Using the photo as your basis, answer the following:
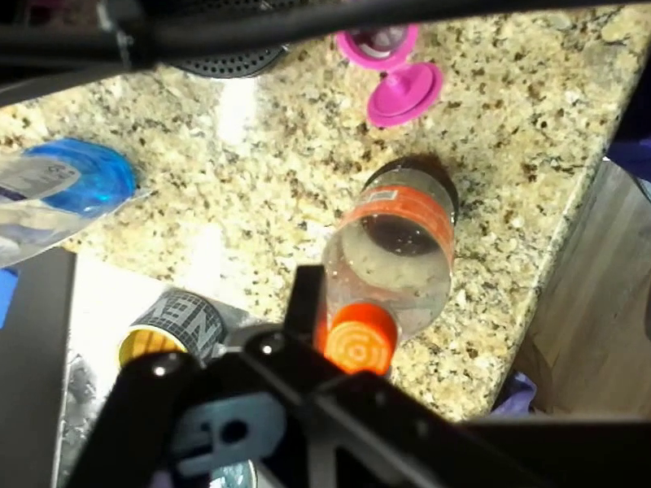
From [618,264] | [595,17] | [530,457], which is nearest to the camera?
[530,457]

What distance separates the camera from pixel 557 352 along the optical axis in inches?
54.97

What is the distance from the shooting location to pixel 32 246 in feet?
1.325

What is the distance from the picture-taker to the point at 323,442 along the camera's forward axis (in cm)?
9.5

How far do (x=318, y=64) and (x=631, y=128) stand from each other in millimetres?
273

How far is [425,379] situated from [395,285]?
24.2 cm

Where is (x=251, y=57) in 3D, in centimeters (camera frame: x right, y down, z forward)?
(-5.0, -12.8, 41.1)

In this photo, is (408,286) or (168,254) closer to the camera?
(408,286)

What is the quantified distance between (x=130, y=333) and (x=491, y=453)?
630 millimetres

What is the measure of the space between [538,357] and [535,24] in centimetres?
115.5

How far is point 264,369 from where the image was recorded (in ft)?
0.362

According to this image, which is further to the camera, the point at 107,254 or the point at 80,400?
the point at 80,400

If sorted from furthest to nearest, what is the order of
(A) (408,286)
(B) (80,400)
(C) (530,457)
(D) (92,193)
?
(B) (80,400), (D) (92,193), (A) (408,286), (C) (530,457)

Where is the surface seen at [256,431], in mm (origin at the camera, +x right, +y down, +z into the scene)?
(-13, 36, 118)

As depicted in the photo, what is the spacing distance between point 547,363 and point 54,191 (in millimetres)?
1268

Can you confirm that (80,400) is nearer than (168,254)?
No

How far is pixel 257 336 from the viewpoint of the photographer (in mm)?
118

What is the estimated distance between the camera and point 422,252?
0.300 meters

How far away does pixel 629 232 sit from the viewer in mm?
1253

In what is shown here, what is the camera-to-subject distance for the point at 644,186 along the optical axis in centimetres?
59.4

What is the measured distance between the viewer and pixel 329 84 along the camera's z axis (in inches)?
17.24

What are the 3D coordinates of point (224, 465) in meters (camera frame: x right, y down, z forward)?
(-0.019, 0.043, 0.119)

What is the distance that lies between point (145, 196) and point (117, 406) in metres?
0.430
